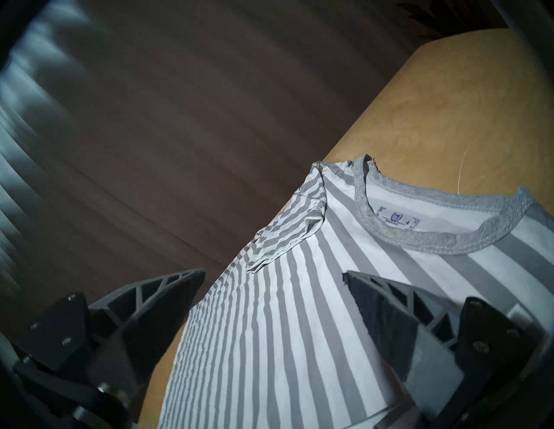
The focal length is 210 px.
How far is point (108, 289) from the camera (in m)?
1.217
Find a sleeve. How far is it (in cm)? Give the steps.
Location: (303, 218)
Edges: (254, 272), (324, 186)
Size in the image = sqrt((324 - 254)^2 + (272 - 186)^2) = 111 px
Real size ≈ 20.7 cm
Depth = focal length * real size / size in the image = 210 * 20.7 / 111 = 39.2 cm
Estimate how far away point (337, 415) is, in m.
0.130
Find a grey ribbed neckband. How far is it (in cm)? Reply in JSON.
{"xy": [454, 243], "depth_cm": 13.7}
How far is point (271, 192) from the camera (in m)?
1.026
